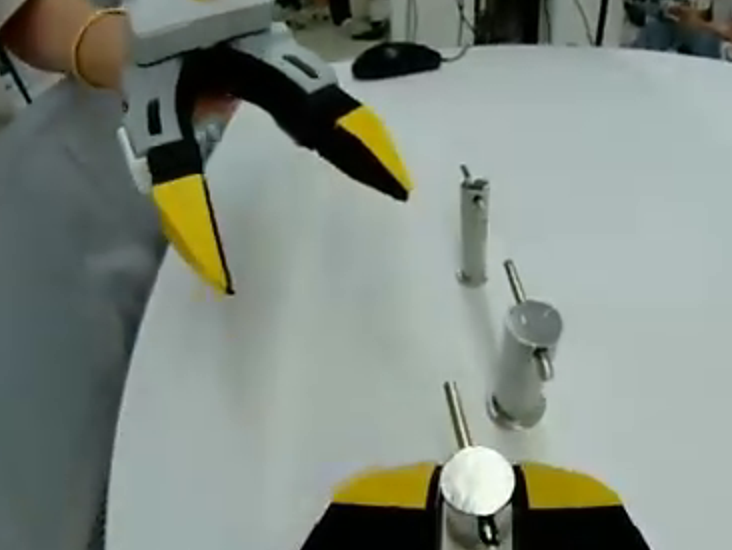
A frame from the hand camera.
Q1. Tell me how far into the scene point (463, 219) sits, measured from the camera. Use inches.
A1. approximately 7.9 inches

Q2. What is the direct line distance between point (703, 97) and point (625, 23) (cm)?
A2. approximately 201.8 centimetres

